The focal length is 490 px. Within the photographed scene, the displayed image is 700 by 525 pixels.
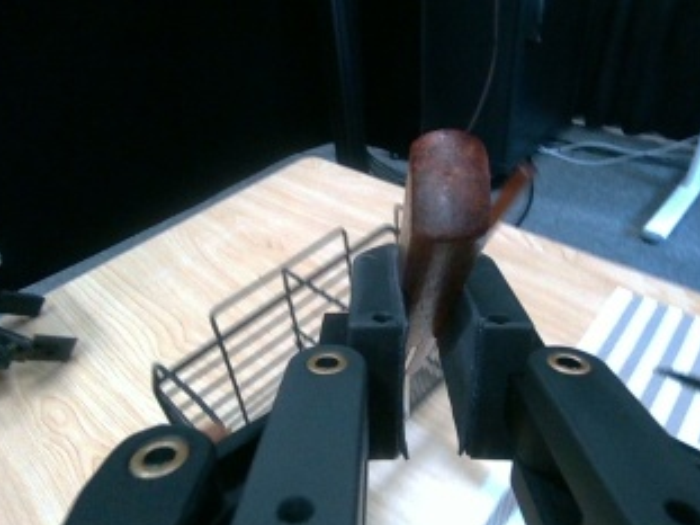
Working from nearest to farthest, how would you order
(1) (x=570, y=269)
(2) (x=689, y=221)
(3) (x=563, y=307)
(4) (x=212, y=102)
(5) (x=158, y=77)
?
(3) (x=563, y=307)
(1) (x=570, y=269)
(5) (x=158, y=77)
(4) (x=212, y=102)
(2) (x=689, y=221)

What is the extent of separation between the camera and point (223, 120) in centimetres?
100.0

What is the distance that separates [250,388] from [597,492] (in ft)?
1.330

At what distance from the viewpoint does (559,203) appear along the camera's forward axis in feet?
5.594

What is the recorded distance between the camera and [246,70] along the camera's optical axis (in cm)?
100.3

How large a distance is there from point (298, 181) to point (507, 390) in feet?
2.188

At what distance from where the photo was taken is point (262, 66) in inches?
40.43

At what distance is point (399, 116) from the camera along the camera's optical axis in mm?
1859

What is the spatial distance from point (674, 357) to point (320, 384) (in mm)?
448

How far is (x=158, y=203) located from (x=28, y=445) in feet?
2.031

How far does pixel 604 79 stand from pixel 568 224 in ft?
2.417

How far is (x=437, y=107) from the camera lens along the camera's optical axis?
1738 mm

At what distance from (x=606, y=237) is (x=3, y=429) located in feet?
5.214

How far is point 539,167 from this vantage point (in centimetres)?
192.1

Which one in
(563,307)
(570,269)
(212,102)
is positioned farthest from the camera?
(212,102)

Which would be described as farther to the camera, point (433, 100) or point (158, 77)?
point (433, 100)

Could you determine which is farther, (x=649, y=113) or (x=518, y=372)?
(x=649, y=113)

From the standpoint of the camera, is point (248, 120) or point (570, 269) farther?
point (248, 120)

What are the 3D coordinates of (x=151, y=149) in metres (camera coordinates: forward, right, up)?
(0.906, -0.360, 0.206)

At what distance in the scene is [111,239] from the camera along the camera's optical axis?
91.1 cm

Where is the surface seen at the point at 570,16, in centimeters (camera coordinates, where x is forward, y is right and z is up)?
(173.0, 79.8, 88.7)

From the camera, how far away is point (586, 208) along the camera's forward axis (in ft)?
5.481

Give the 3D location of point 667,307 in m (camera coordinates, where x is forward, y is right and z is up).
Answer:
(0.453, 0.304, -0.043)
